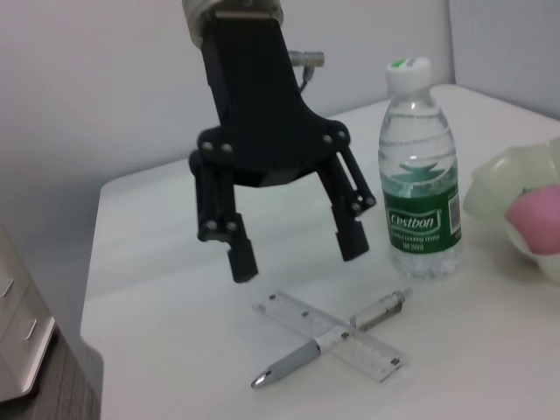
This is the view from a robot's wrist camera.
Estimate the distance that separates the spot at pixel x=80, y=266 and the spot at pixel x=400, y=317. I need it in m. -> 0.633 m
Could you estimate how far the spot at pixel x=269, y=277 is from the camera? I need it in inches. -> Looks like 19.6 in.
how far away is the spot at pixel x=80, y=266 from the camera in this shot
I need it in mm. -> Approximately 880 mm.
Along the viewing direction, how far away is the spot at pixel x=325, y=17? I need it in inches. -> It's about 32.6 in away.
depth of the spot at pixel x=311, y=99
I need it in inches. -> Around 34.8 in.
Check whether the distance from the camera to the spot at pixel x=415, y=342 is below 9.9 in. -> no
